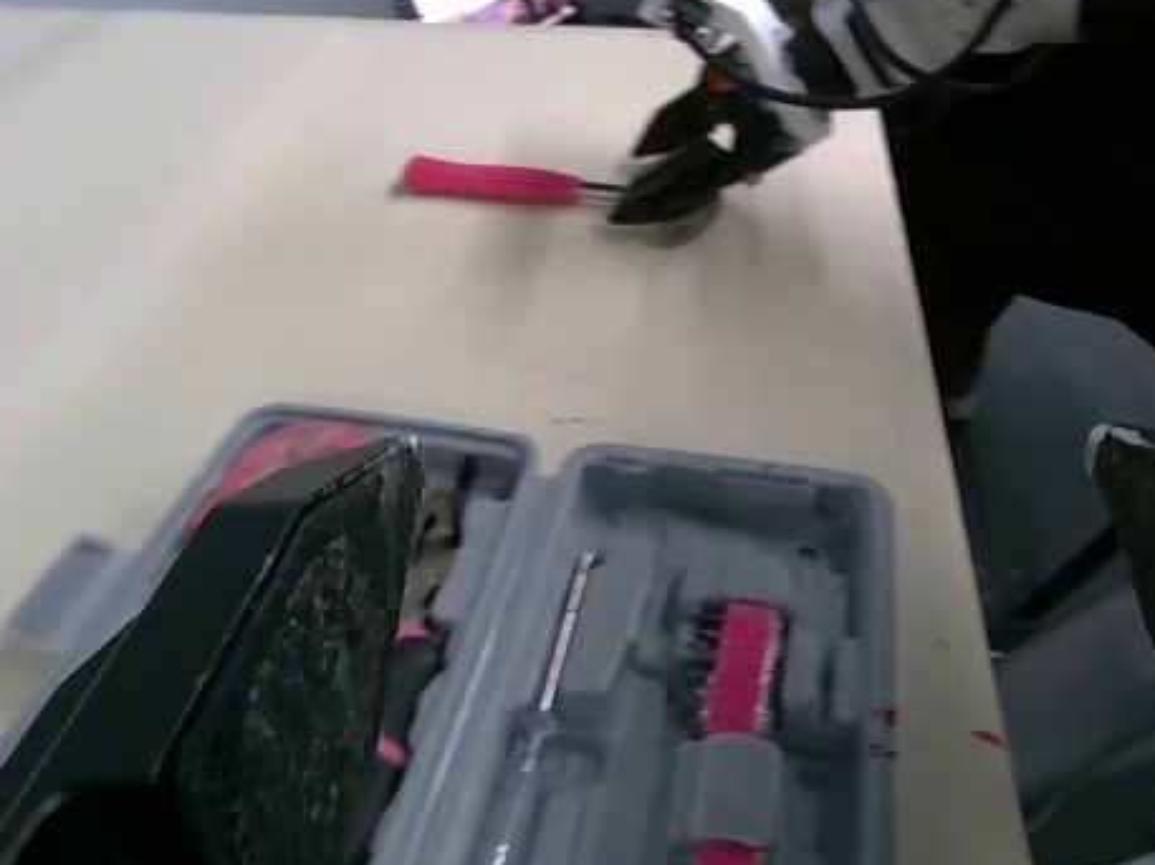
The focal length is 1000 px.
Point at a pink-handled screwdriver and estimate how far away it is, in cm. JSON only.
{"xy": [446, 178], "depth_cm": 53.5}
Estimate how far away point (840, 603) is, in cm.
31.3
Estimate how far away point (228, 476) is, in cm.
34.6
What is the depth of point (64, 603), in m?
0.32
